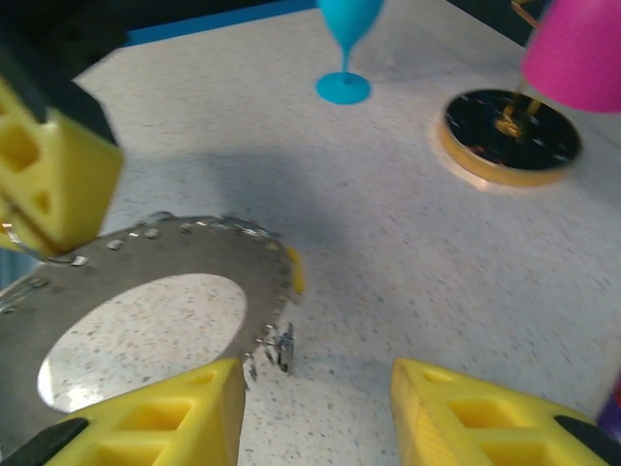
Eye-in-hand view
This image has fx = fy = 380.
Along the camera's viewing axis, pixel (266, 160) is 42 centimeters out.
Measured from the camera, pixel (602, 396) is 28 centimeters away.
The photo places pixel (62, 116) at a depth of 10 centimeters.
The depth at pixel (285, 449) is 25 centimeters.
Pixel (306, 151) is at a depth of 43 centimeters.
